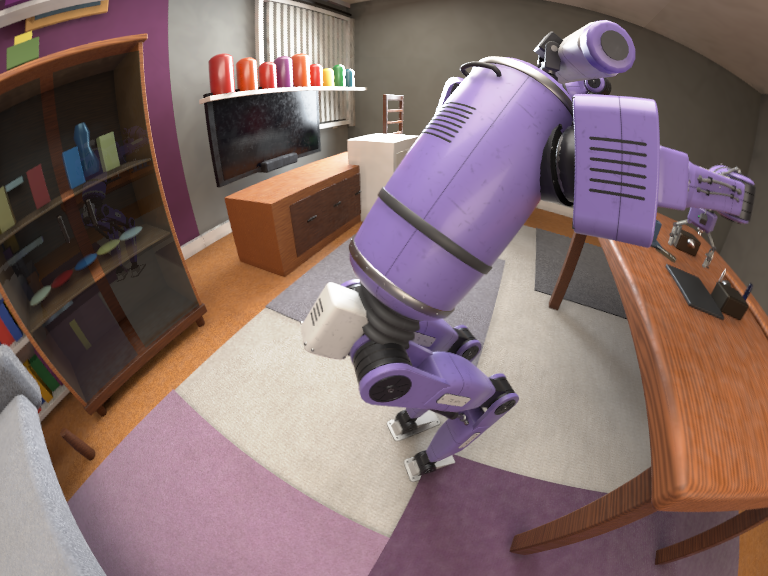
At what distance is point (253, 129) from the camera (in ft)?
6.888

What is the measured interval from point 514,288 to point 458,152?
5.679 feet

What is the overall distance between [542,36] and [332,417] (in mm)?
4074

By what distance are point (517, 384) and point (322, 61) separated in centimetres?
383.0

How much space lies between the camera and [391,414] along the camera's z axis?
3.790 ft

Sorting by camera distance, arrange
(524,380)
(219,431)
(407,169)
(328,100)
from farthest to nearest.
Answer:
(328,100) → (524,380) → (219,431) → (407,169)

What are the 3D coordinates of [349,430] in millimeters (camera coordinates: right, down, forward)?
(-139, 576, 1090)

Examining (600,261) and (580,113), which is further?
(600,261)

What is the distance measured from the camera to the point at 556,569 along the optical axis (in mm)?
550

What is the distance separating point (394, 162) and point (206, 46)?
2.052m

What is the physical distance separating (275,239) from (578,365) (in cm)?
197.8

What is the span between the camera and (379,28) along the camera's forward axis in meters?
2.839

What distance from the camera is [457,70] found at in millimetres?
2831

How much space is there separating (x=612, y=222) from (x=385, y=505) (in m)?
1.049

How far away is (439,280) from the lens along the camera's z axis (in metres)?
0.411

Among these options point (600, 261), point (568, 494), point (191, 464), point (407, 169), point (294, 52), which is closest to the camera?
point (407, 169)

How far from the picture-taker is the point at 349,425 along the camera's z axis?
110.9 cm

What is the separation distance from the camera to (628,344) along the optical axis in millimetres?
1403

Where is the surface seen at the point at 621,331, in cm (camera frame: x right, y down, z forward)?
(158.1, 28.9, 150.0)

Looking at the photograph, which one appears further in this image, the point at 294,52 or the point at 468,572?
the point at 294,52

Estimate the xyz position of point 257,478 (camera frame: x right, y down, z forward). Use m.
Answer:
(-0.476, 0.717, 0.876)

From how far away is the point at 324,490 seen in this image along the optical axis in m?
0.876

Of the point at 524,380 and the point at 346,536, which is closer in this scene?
the point at 346,536
